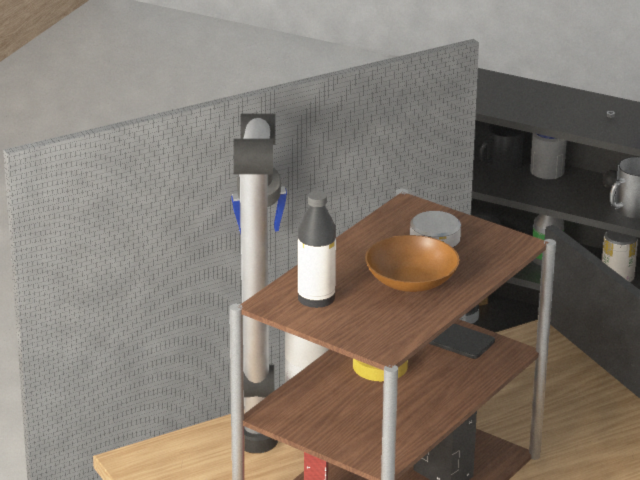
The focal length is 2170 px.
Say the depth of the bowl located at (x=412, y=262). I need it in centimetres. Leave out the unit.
360
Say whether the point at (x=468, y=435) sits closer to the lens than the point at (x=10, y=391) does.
Yes.
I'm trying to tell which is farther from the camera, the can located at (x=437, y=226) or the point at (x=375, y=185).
point at (x=375, y=185)
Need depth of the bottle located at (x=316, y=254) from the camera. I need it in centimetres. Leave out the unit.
344
